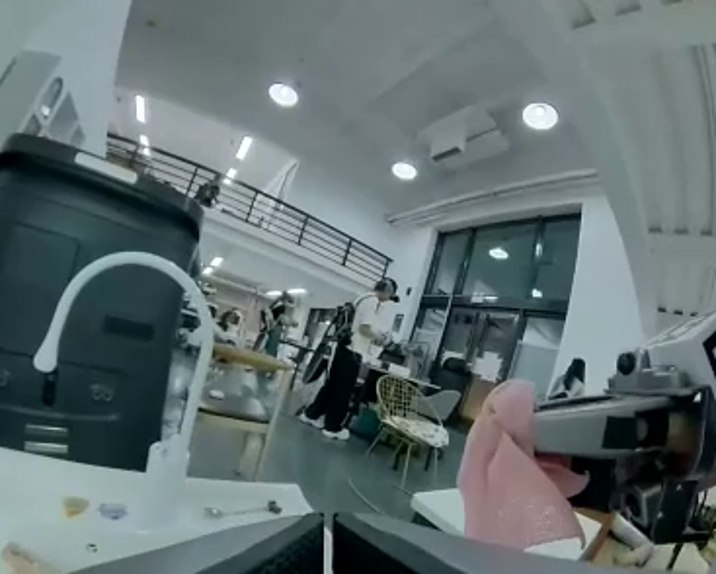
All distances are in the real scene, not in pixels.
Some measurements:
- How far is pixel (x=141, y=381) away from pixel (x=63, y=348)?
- I get 19 centimetres.
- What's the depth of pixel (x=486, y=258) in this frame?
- Around 608 centimetres.
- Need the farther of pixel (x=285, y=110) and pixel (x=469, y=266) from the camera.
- Looks like pixel (x=469, y=266).
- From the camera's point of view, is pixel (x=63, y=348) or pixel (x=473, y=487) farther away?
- That's pixel (x=63, y=348).
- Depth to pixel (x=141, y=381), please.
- It's 56 centimetres away.
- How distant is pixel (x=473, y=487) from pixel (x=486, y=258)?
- I get 647 centimetres.
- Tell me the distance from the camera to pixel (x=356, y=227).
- Somewhere near 703 centimetres.
